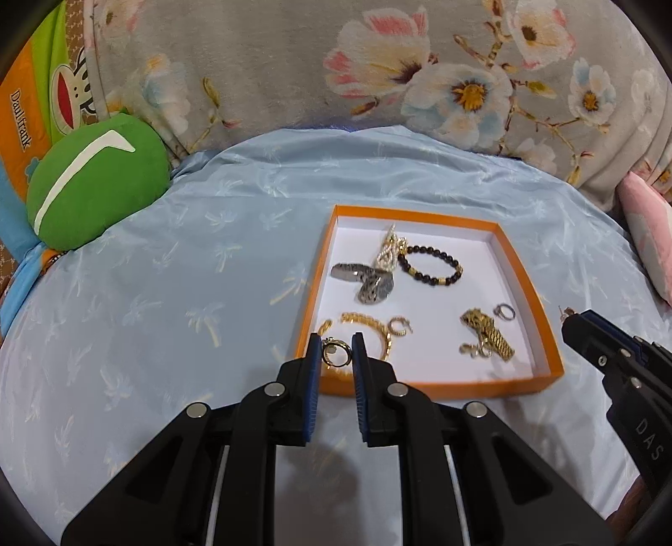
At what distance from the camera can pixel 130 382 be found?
0.505 ft

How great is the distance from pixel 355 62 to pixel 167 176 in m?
0.425

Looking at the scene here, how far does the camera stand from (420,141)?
371mm

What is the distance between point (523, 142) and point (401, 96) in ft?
0.944

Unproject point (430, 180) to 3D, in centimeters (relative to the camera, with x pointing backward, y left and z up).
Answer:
(-36.2, -14.6, 14.2)

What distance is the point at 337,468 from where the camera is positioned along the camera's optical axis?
4.99 inches

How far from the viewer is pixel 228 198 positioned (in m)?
0.363

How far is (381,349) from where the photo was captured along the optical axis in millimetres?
192

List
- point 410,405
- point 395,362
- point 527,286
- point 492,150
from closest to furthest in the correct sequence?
point 410,405 → point 395,362 → point 527,286 → point 492,150

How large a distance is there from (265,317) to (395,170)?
0.292 m

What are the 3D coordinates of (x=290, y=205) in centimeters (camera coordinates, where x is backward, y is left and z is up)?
(-35.4, 6.5, 9.6)

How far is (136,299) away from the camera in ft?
0.734

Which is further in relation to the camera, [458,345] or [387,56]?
[387,56]

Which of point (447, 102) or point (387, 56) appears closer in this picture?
point (387, 56)

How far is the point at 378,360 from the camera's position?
9.5cm

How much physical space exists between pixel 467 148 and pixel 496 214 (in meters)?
0.190

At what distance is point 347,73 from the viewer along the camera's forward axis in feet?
1.116

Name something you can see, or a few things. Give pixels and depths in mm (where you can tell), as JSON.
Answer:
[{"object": "gold ring", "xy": [336, 353]}, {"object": "orange tray", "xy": [441, 384], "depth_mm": 140}]
